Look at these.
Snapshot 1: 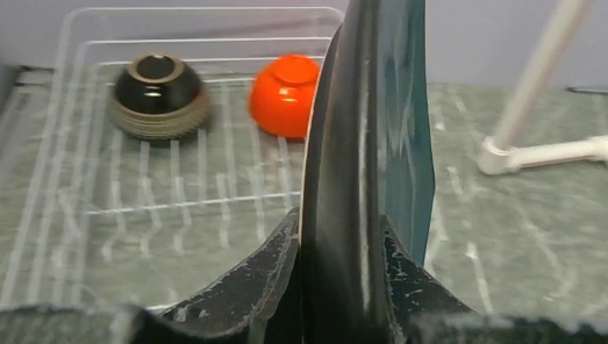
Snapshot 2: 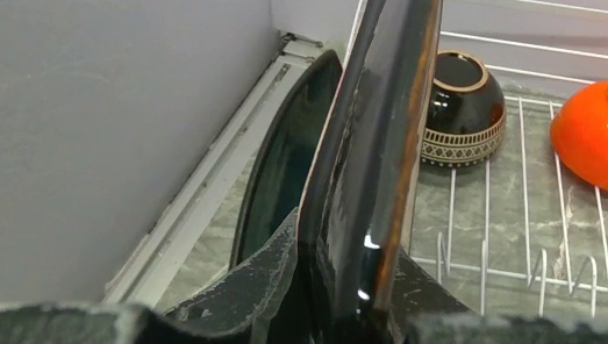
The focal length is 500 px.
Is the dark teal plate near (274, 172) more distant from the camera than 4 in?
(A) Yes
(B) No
(A) Yes
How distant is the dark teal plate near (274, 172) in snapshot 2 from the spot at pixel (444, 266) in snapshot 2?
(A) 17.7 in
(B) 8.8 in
(B) 8.8 in
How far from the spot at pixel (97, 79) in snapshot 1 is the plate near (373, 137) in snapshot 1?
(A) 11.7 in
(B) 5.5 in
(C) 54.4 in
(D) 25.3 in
(D) 25.3 in
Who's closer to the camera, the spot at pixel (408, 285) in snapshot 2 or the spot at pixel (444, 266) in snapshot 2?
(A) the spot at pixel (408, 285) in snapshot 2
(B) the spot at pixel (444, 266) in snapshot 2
(A) the spot at pixel (408, 285) in snapshot 2
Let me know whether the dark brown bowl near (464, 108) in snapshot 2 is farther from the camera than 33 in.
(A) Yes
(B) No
(B) No
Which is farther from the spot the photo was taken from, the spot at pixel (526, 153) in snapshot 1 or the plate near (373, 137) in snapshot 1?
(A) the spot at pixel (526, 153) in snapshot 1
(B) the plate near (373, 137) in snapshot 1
(A) the spot at pixel (526, 153) in snapshot 1
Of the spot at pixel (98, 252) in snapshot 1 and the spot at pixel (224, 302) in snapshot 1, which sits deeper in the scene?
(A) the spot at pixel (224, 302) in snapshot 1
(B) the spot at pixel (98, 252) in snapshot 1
(B) the spot at pixel (98, 252) in snapshot 1
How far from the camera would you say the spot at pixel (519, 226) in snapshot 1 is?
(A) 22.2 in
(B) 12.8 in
(A) 22.2 in
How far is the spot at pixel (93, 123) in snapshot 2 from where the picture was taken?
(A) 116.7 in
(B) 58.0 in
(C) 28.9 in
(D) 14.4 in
(D) 14.4 in
